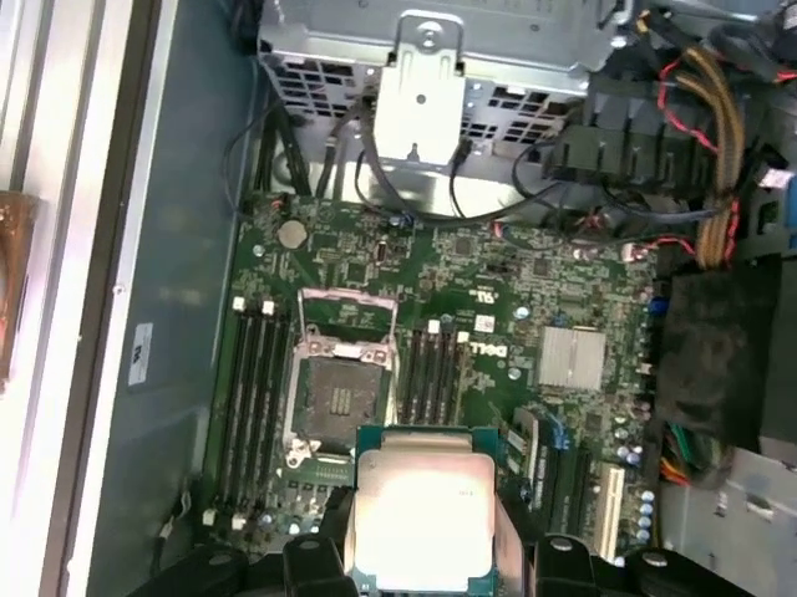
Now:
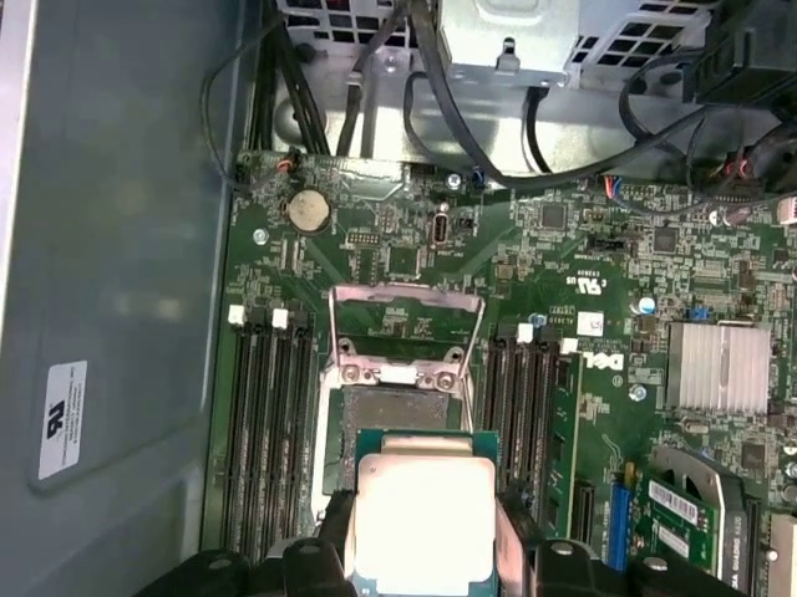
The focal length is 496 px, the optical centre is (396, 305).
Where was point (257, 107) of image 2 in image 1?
[261, 159]
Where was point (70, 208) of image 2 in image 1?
[155, 241]
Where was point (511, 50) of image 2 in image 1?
[415, 150]
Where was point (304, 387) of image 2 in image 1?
[282, 356]
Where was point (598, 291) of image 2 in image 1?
[491, 301]
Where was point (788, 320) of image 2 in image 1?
[625, 328]
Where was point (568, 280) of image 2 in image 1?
[470, 292]
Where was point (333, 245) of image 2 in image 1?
[308, 259]
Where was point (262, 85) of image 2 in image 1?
[265, 143]
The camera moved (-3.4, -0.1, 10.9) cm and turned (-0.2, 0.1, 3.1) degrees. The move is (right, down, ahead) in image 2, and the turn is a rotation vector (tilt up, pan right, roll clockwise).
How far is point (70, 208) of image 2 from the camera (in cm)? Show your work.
In image 1: (155, 241)
Lens distortion: small
With the camera's turn undone = (155, 241) rotated by (0.2, -0.1, -3.1) degrees = (151, 252)
Parallax in x = 151 - 70 = 81 px
Pixels from centre = 151 - 396 = -245 px
Depth = (focal length * move right - pixels from centre * move ahead) / parallax = (496 * (-3.4) - (-245) * 10.9) / 81 = (-1686.4 - (-2670.5)) / 81 = 984.1 / 81 = 12.1 cm
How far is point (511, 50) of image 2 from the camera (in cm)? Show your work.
In image 1: (415, 150)
Lens distortion: small
With the camera's turn undone = (415, 150) rotated by (0.2, -0.1, -3.1) degrees = (406, 147)
Parallax in x = 406 - 511 = -105 px
Pixels from centre = 406 - 396 = 10 px
Depth = (focal length * move right - pixels from centre * move ahead) / parallax = (496 * (-3.4) - 10 * 10.9) / (-105) = (-1686.4 - 109) / (-105) = -1795.4 / (-105) = 17.1 cm
